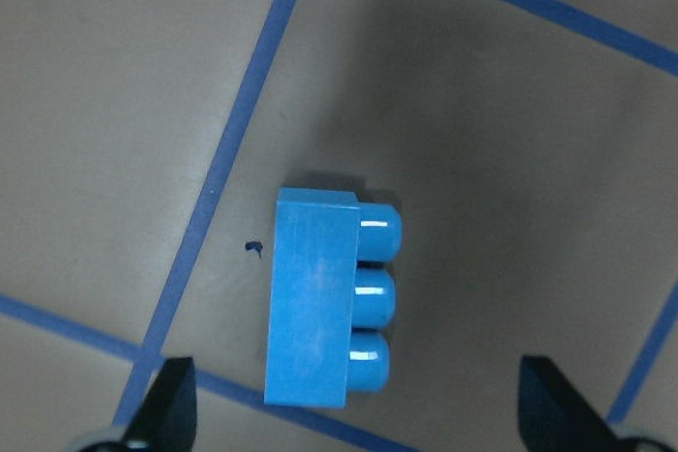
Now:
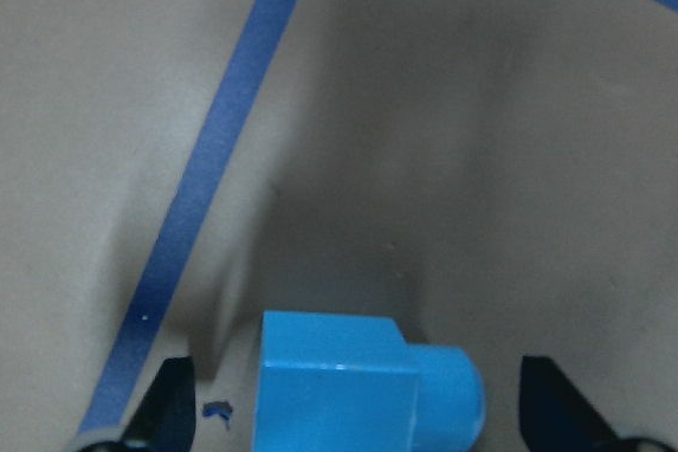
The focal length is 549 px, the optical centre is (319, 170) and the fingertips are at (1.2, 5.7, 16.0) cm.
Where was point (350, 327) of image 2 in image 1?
[328, 193]
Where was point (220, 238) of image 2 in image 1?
[254, 145]
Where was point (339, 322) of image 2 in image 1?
[321, 191]
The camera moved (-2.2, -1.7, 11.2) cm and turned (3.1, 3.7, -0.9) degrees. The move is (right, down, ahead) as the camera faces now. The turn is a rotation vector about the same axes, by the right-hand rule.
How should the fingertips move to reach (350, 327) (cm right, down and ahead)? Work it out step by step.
Same point in image 1: (328, 193)
Lens distortion: small
Corrected for the turn = (328, 193) rotated by (-3.1, -3.7, 0.9) degrees = (292, 223)
Parallax in y = 223 − 327 = -104 px
Pixels from centre = 223 − 170 = 53 px
Depth = (focal length × move down − pixels from centre × move ahead) / parallax = (549 × (-1.7) − 53 × 11.2) / (-104) = (-933.3 − 593.6) / (-104) = -1526.9 / (-104) = 14.7 cm
Right of the camera = (x − centre x) × depth / focal length = (350 − 319) × 14.7 / 549 = 0.8 cm
Down from the camera = (y − centre y) × depth / focal length = (327 − 170) × 14.7 / 549 = 4.2 cm
Offset = (right, down, depth) − fingertips = (0.8, 4.2, 14.7) − (1.2, 5.7, 16.0) = (-0.4, -1.5, -1.3) cm
Between the fingers? maybe
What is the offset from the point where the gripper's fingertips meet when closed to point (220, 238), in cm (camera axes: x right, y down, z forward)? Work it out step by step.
Same point in image 1: (254, 145)
Lens distortion: small
Corrected for the turn = (254, 145) rotated by (-3.1, -3.7, 0.9) degrees = (218, 173)
Parallax in y = 173 − 238 = -65 px
Pixels from centre = 173 − 170 = 3 px
Depth = (focal length × move down − pixels from centre × move ahead) / parallax = (549 × (-1.7) − 3 × 11.2) / (-65) = (-933.3 − 33.6) / (-65) = -966.9 / (-65) = 14.9 cm
Right of the camera = (x − centre x) × depth / focal length = (220 − 319) × 14.9 / 549 = -2.7 cm
Down from the camera = (y − centre y) × depth / focal length = (238 − 170) × 14.9 / 549 = 1.8 cm
Offset = (right, down, depth) − fingertips = (-2.7, 1.8, 14.9) − (1.2, 5.7, 16.0) = (-3.9, -3.9, -1.1) cm
Between the fingers? no
